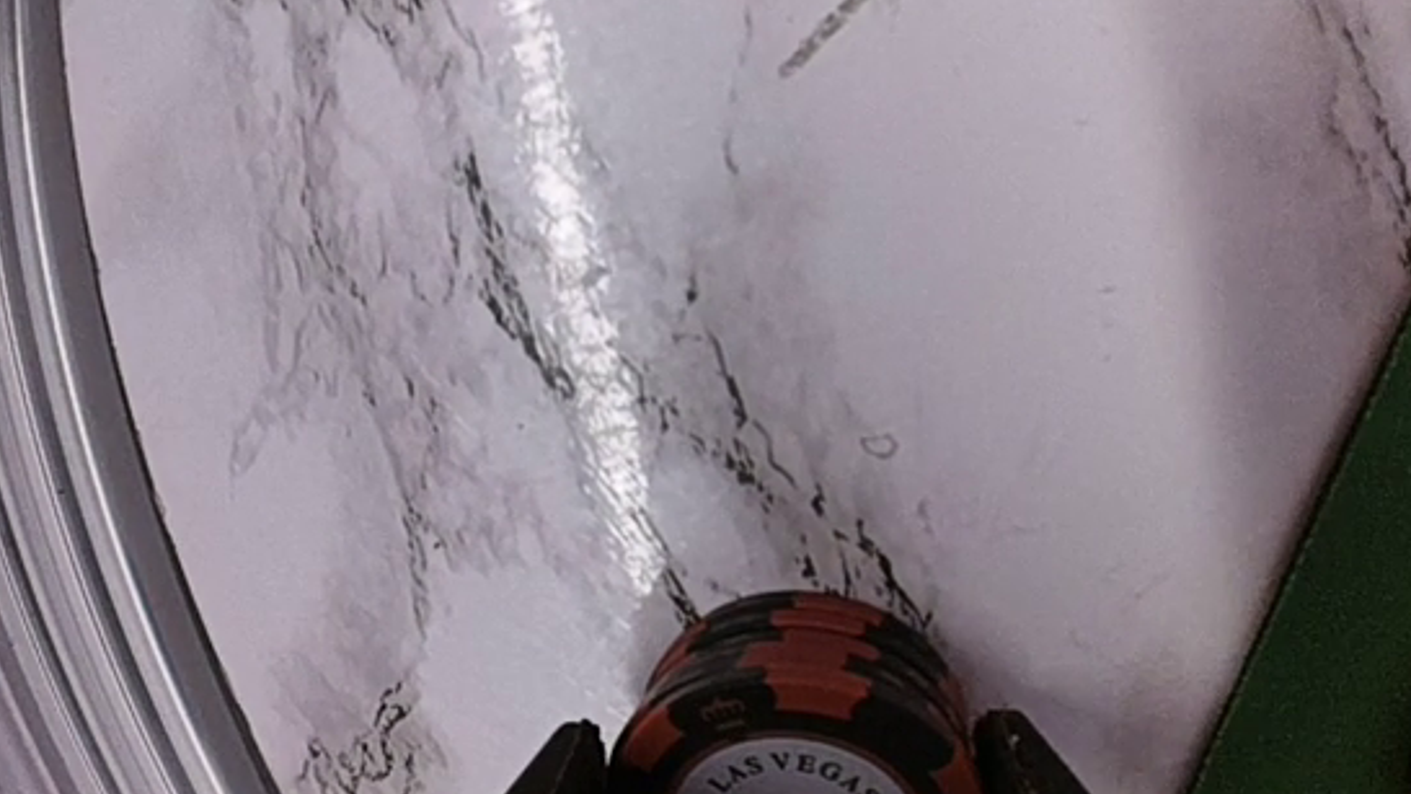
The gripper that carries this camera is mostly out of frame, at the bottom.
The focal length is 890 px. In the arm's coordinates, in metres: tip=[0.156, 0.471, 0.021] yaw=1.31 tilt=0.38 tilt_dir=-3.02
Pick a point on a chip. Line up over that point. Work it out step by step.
Chip: at (794, 787)
Spot straight below the gripper: (792, 765)
Error right in the picture ≈ 0.002 m
Error up in the picture ≈ 0.006 m (measured parallel to the ground, though from here the point appears below the landing spot)
Picture right, in the arm's axes = (cos(yaw), sin(yaw)) = (cos(1.31), sin(1.31)) = (0.258, 0.966)
Picture up, in the arm's axes = (-sin(yaw), cos(yaw)) = (-0.966, 0.258)
Move = error right × picture right + error up × picture up = 0.002 × (0.258, 0.966) + 0.006 × (-0.966, 0.258) = (-0.005, 0.003) m
New position = tip + move = (0.156, 0.471) + (-0.005, 0.003) = (0.151, 0.474) m
Distance to move = √((-0.005)² + 0.003²) = 0.006 m
Already lined up (within 0.02 m)? 0.006 < 0.02, so yes
